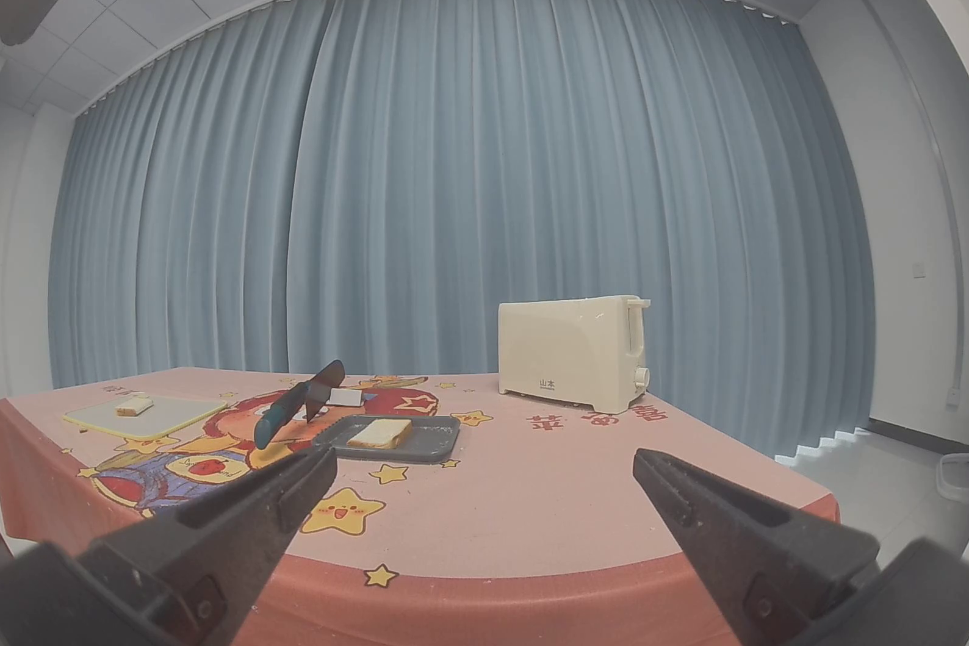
How much is the width of the toaster, in cm? Tell me briefly. -> The toaster has a width of 15.0 cm.
Order the toaster and the bread seen at [384, 434] by distance to the camera: which is closest? Answer in a sentence. -> Weighing the toaster against the bread seen at [384, 434] for camera distance, the nearer is the bread.
